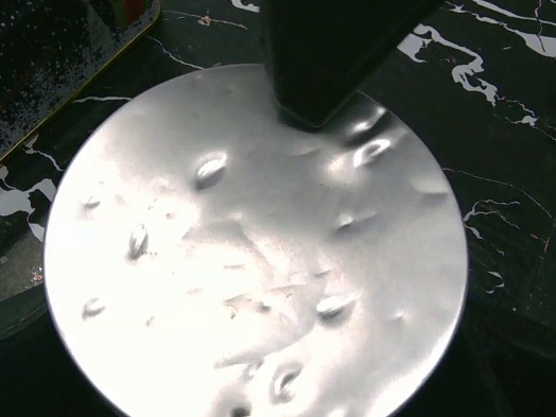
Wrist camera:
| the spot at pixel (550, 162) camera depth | 7 inches |
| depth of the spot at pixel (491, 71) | 8 inches |
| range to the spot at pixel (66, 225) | 3 inches |
